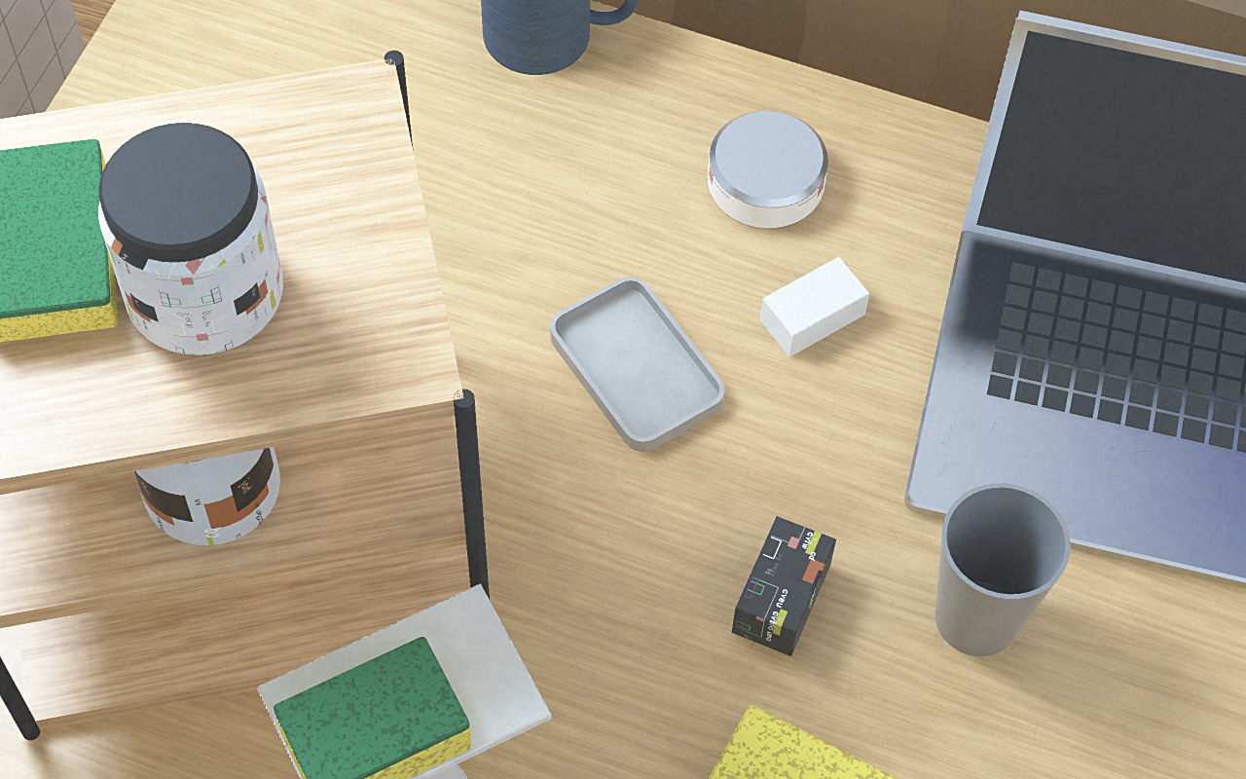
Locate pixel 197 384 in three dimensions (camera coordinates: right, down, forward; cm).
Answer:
(-22.2, -0.3, 118.2)

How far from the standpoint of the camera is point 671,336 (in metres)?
1.58

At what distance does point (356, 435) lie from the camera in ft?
4.41

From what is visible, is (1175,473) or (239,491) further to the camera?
(1175,473)

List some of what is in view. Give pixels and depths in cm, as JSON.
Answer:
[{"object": "box", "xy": [814, 306], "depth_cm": 155.9}]

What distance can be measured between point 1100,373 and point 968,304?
4.05 inches

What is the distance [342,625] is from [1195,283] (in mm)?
642

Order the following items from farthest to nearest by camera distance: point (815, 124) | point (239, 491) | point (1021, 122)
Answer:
point (815, 124) > point (1021, 122) > point (239, 491)

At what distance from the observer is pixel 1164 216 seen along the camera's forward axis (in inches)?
61.20

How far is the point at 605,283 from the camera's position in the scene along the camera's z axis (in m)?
1.60

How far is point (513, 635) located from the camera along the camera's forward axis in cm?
146.4

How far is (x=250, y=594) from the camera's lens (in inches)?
57.37

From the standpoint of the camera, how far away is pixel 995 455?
4.998 ft

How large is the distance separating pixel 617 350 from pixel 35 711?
1.495ft

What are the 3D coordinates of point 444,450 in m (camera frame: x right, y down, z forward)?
(-0.106, 0.036, 1.339)

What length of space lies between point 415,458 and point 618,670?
218mm

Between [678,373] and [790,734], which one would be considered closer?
[790,734]

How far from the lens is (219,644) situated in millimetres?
1440
